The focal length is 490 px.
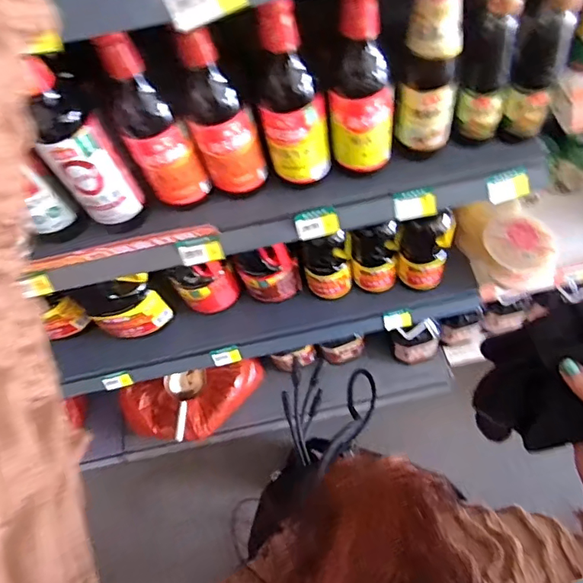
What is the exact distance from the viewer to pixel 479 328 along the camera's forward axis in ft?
4.23

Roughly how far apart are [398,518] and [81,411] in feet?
4.01

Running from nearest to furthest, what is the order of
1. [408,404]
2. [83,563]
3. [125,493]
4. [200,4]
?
[83,563], [200,4], [408,404], [125,493]

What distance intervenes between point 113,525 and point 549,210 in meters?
1.49

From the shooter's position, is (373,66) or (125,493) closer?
(373,66)

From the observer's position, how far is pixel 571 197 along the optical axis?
0.97 meters

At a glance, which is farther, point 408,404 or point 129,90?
point 408,404

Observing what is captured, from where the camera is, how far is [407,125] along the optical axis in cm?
55.1

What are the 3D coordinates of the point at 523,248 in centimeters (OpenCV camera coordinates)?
(41.2, -7.7, 82.5)

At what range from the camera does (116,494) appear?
1550 mm

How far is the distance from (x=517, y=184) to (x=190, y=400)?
0.95 metres

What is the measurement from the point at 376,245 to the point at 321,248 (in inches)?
3.85

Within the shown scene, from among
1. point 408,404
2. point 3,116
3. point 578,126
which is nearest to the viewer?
point 3,116

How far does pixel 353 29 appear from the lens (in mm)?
441

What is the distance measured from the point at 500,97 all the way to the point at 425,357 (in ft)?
2.77

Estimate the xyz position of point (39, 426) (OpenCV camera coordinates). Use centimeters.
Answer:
(-8.6, 4.6, 17.7)

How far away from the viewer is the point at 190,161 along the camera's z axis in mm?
538

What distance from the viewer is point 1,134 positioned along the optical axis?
20.1 cm

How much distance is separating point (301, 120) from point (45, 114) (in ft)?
0.78

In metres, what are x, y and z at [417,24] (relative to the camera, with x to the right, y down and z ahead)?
(0.120, -0.254, 0.444)

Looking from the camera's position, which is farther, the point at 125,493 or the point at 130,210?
the point at 125,493

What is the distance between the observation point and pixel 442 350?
130.3 centimetres

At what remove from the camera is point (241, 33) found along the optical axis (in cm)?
51.7
